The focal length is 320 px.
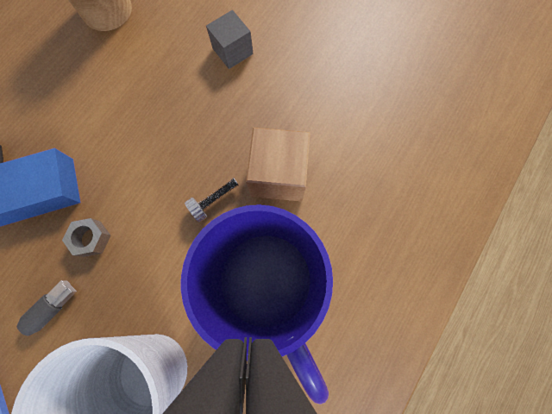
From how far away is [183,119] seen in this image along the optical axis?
0.895 feet

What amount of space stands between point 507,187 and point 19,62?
436mm

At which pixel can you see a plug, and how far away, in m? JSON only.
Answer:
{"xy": [45, 309], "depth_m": 0.226}

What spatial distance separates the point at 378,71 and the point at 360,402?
0.868ft

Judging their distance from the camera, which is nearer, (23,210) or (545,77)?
(23,210)

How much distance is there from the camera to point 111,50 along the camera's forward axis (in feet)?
0.951

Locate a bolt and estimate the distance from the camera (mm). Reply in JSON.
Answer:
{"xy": [205, 203], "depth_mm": 243}

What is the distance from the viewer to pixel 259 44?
28.9 cm

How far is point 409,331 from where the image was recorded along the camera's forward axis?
0.231 meters

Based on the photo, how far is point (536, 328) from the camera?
3.565 ft

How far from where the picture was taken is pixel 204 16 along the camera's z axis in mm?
297

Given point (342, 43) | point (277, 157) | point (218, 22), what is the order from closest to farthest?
point (277, 157) < point (218, 22) < point (342, 43)

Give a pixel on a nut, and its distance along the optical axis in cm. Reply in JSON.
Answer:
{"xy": [78, 233], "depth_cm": 24.5}

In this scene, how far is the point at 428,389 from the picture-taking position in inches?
41.29

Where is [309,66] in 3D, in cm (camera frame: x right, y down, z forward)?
(3.0, -12.5, 28.3)

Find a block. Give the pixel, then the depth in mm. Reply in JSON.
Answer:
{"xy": [278, 164], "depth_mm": 218}

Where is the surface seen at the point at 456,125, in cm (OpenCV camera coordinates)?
(15.2, -6.9, 26.7)

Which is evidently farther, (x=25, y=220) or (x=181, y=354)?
(x=25, y=220)

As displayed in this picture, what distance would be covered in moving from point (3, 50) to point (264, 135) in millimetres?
269

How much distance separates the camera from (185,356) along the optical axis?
229mm

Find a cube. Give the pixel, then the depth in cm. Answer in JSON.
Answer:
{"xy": [230, 39], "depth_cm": 25.9}

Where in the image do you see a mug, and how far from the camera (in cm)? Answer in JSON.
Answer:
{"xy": [260, 285], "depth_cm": 23.6}

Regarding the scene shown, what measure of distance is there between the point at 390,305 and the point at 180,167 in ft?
0.645
